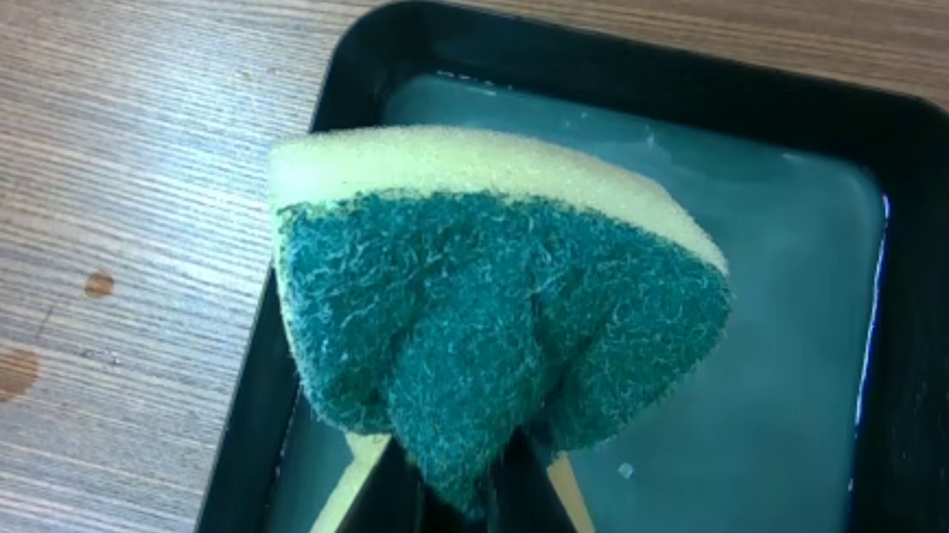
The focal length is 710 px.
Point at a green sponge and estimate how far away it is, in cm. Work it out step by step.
Pixel: (501, 276)
Endpoints: (288, 330), (728, 296)
Span in the image = sqrt((728 - 288)^2 + (330 - 296)^2) = 441 px
Actual span ≈ 4.6 cm
Distance = focal length * actual span / span in the image = 710 * 4.6 / 441 = 7.4 cm
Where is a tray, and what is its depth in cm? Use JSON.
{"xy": [823, 171], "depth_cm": 23.1}
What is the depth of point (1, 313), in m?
0.244
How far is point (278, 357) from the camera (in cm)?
20.9
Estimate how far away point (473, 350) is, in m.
0.072
